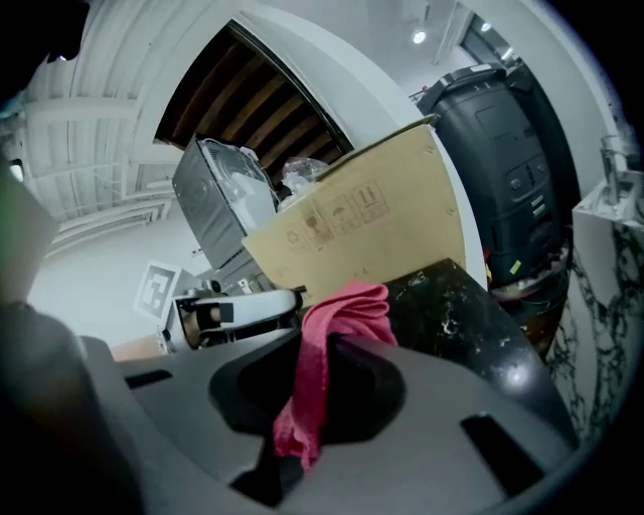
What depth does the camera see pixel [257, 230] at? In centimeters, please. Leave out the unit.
37.3

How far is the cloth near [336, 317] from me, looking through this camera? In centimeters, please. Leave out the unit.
10.6

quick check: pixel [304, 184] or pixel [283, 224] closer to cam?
pixel [283, 224]

